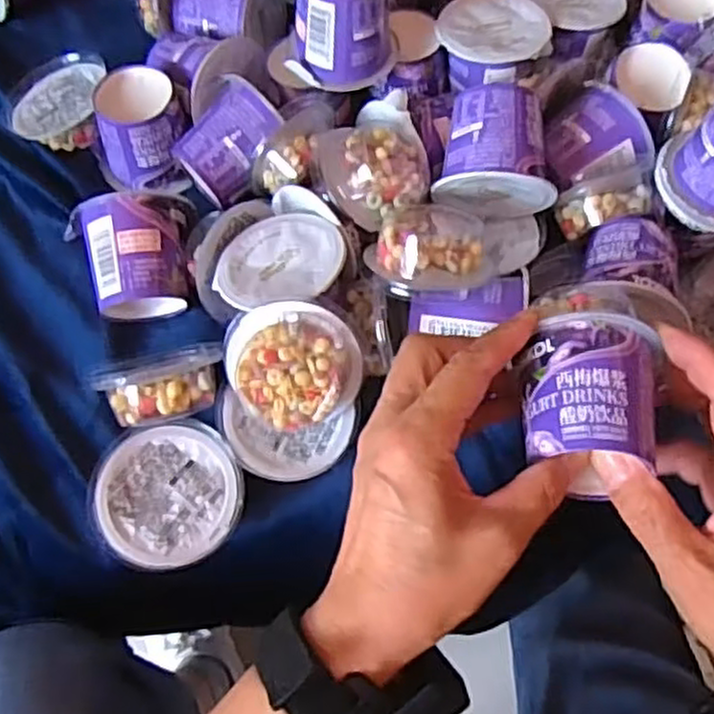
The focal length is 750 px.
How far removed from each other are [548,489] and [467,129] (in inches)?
8.12

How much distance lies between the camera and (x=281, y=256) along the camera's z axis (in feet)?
1.294

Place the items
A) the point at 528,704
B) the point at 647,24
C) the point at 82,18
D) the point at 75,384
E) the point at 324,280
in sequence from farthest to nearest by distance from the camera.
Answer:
the point at 528,704 → the point at 82,18 → the point at 647,24 → the point at 75,384 → the point at 324,280

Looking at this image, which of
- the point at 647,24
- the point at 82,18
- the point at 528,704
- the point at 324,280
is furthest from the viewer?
the point at 528,704

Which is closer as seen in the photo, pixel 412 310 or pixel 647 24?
pixel 412 310

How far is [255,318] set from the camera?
36.9 centimetres

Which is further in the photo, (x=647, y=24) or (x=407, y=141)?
(x=647, y=24)

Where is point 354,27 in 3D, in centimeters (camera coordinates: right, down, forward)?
(-0.2, -18.6, 41.0)

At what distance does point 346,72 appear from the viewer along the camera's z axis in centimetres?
43.5

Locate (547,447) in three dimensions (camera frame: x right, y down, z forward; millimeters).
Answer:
(77, 36, 307)

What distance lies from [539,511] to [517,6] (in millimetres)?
329

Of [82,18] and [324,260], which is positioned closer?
[324,260]

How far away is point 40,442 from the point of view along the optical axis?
0.395 meters

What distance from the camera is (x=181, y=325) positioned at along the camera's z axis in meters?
0.439

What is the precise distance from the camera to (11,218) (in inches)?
17.97

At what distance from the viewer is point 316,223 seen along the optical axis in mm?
400

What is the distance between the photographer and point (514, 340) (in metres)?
0.319

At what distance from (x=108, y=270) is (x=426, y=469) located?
0.217 metres

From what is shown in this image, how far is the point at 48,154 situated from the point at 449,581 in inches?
14.55

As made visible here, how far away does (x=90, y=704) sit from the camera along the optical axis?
0.340 metres

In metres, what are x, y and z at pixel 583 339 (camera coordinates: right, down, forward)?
(0.095, -0.008, 0.318)

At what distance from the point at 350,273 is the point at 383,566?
0.168 m

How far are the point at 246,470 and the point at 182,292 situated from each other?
0.361 feet
